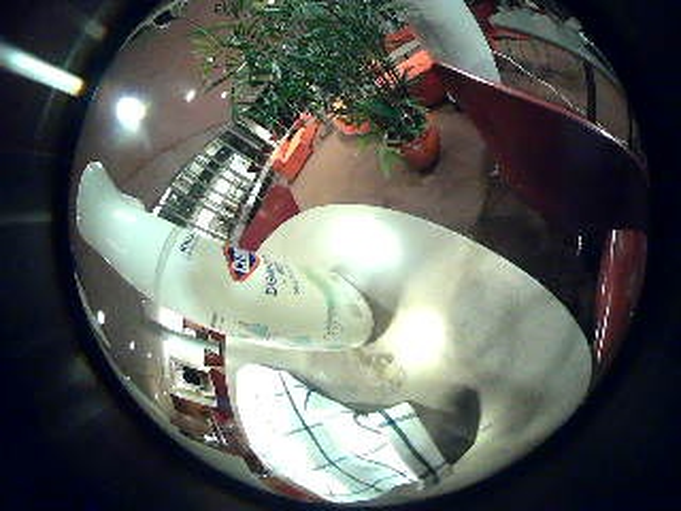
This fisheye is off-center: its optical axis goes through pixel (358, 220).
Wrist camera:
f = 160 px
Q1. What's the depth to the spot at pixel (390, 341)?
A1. Around 10.9 centimeters.

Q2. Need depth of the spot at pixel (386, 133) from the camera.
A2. Close to 92.1 centimeters.

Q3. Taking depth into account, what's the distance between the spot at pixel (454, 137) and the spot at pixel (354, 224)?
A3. approx 133.5 centimeters

